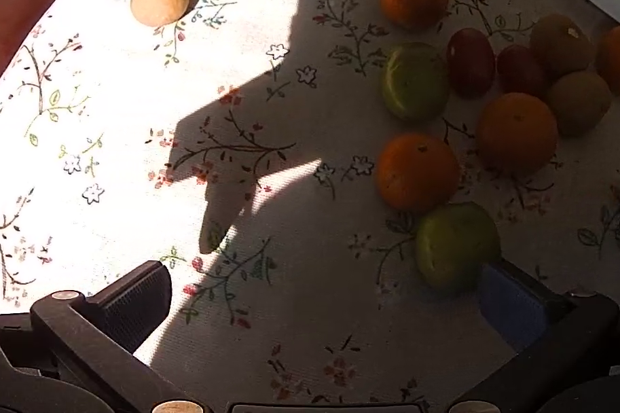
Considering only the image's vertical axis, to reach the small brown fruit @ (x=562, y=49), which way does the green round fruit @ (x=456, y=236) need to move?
Up
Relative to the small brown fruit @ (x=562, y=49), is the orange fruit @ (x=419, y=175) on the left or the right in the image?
Left
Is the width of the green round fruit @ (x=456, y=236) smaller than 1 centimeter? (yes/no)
No
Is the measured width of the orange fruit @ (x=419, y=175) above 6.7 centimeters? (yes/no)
No
